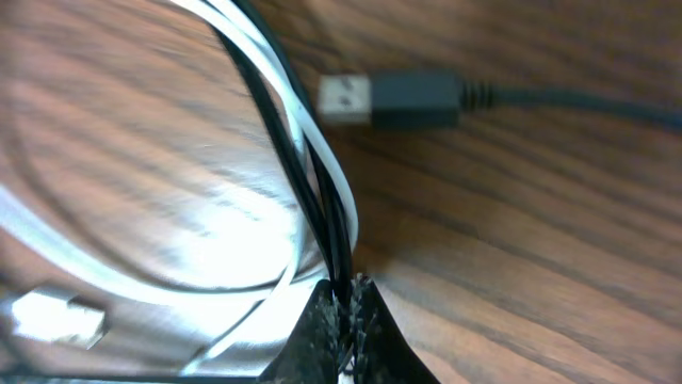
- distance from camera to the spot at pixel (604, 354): 0.111 m
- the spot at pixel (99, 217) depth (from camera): 0.116 m
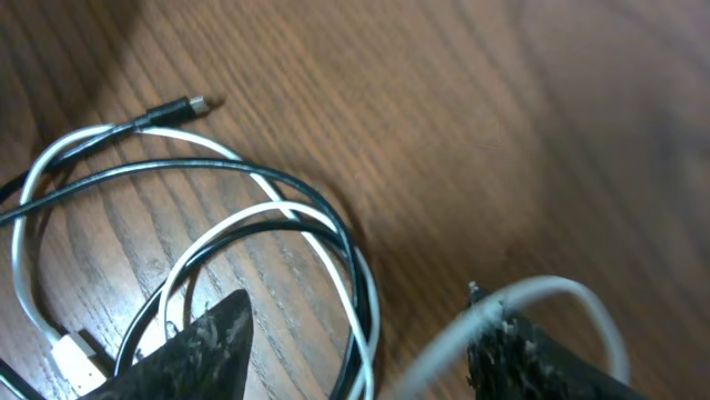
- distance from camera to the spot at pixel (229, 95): 0.169 m
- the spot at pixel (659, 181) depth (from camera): 0.160 m
